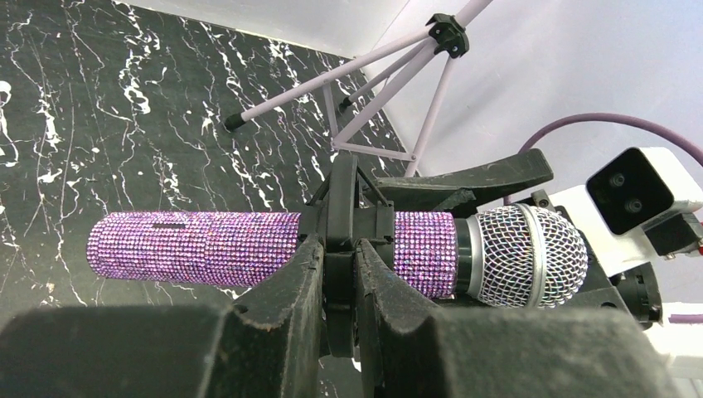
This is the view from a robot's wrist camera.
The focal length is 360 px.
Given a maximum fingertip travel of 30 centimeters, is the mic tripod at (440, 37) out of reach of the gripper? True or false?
True.
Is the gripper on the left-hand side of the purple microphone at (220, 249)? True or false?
False.
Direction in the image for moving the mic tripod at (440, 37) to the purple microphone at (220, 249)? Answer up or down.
down
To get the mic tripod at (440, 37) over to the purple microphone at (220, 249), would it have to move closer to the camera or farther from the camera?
closer
